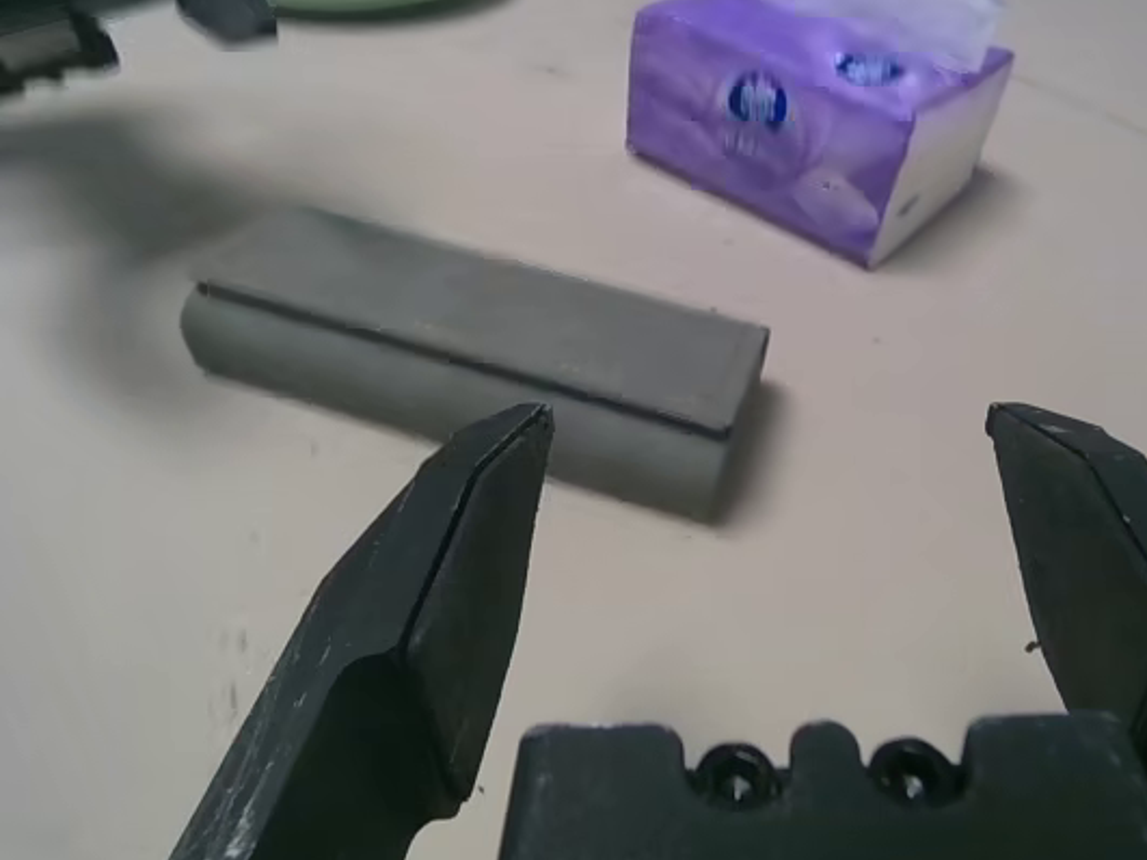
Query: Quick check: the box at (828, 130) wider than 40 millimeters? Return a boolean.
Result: True
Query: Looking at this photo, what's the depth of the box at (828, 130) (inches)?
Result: Roughly 11.5 inches.
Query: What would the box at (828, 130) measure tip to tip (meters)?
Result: I'd say 0.142 meters.
